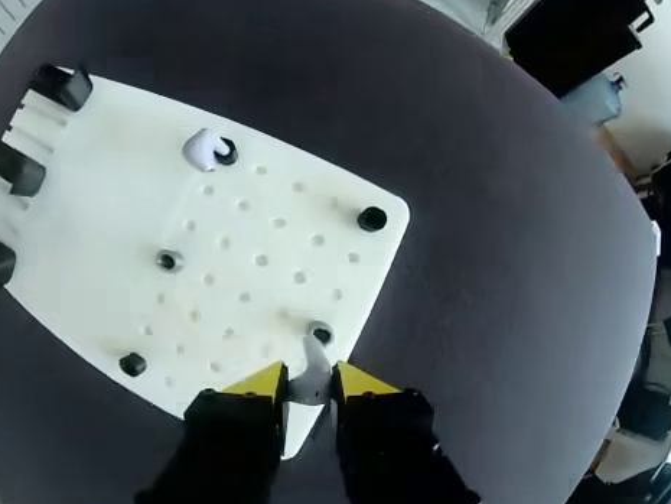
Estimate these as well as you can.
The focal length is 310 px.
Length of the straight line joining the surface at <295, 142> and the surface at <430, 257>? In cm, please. They're about 9.8 centimetres apart.
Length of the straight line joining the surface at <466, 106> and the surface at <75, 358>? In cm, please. They're about 30.2 centimetres apart.
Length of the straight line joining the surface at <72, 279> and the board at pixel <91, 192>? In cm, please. They're about 5.1 centimetres apart.
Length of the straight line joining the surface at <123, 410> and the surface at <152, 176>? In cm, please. They're about 13.8 centimetres apart.
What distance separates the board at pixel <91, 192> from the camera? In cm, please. Depth: 13.0 centimetres.
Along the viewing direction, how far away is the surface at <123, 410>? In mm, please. Maybe 130 millimetres.
